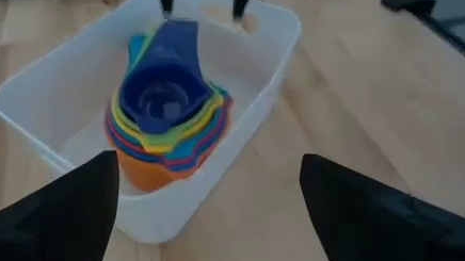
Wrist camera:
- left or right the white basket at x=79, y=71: Left.
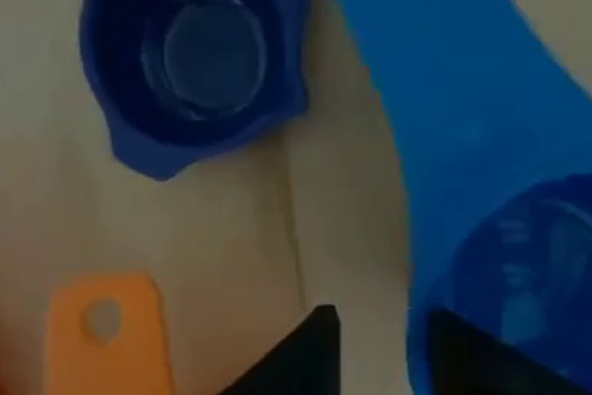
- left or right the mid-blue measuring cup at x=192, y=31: Left.
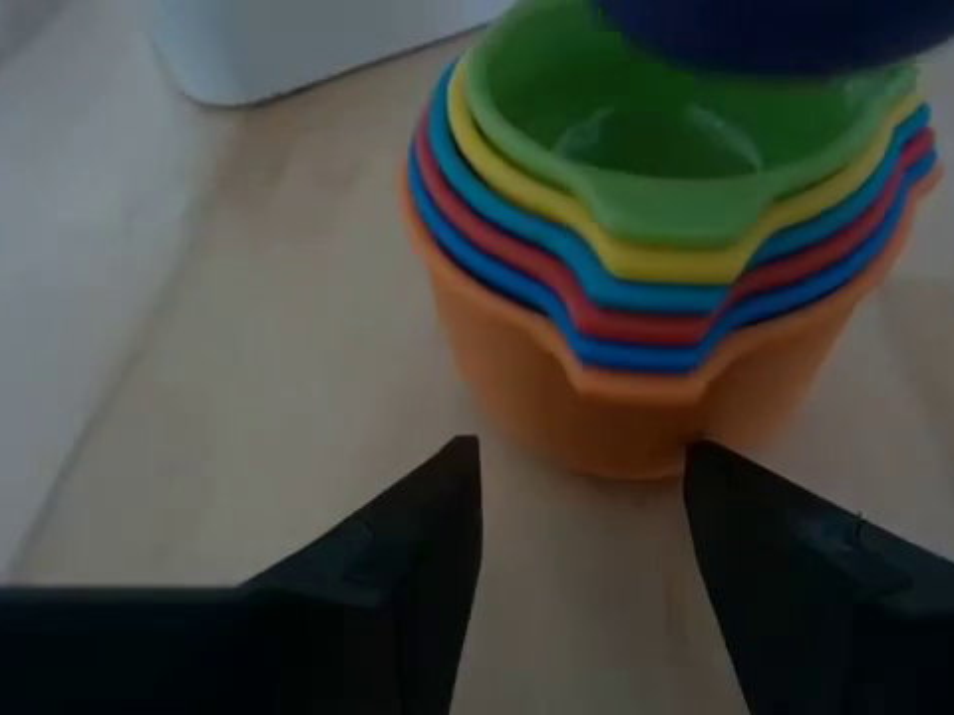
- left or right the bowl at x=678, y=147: Right.
